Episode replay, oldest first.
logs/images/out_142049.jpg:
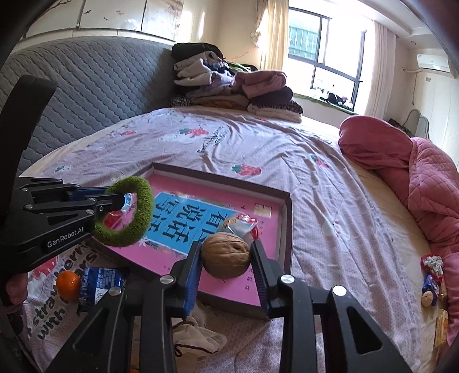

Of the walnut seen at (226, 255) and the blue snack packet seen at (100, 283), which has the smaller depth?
the walnut
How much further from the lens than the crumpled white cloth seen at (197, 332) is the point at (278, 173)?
approximately 12.6 inches
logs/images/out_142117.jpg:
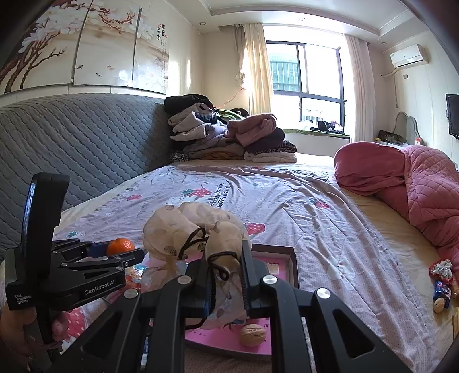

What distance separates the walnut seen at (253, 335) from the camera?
approximately 6.6 inches
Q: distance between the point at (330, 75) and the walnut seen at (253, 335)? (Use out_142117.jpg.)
approximately 157.8 inches
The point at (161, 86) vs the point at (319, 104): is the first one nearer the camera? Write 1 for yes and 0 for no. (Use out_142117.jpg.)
1
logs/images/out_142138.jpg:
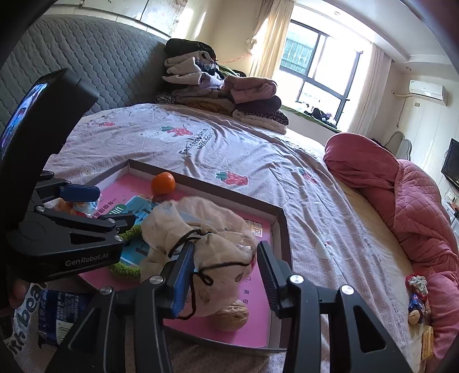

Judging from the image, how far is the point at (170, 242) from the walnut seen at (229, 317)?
approximately 3.2 inches
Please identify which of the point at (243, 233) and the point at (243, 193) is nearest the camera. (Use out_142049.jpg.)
the point at (243, 233)
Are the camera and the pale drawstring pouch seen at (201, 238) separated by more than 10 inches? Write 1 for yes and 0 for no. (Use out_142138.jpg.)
0
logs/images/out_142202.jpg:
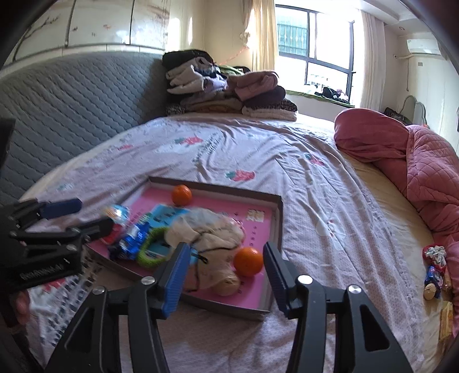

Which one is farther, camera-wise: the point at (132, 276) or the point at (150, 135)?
the point at (150, 135)
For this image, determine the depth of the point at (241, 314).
approximately 6.5 inches
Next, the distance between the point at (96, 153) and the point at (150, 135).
approximately 10.3 inches
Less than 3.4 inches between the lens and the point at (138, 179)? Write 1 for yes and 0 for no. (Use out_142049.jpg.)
0
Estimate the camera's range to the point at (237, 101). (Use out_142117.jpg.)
approximately 96.1 inches
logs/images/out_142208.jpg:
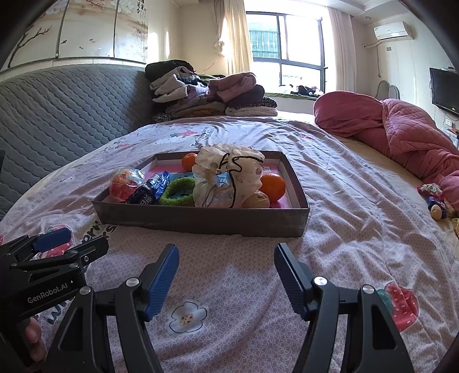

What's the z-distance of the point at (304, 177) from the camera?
approximately 12.4 inches
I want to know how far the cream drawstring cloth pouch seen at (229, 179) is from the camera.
approximately 7.4 inches
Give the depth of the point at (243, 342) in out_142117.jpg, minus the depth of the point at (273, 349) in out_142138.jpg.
2.6 inches
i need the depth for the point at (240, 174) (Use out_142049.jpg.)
approximately 16.5 inches
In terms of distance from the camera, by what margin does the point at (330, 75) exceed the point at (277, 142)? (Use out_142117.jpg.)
approximately 48.6 inches
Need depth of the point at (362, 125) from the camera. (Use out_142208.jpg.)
approximately 21.9 inches
